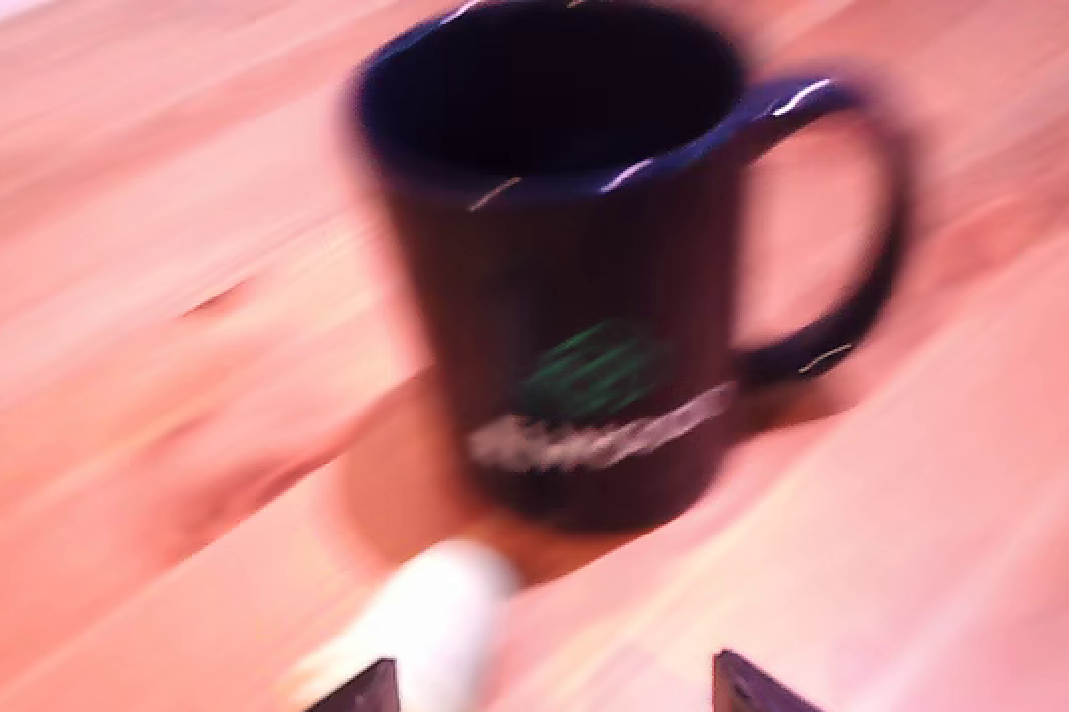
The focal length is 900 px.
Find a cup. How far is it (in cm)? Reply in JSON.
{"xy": [590, 258], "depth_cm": 15.9}
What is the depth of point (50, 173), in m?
0.377
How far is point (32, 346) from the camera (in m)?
0.299
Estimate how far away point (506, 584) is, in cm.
21.5
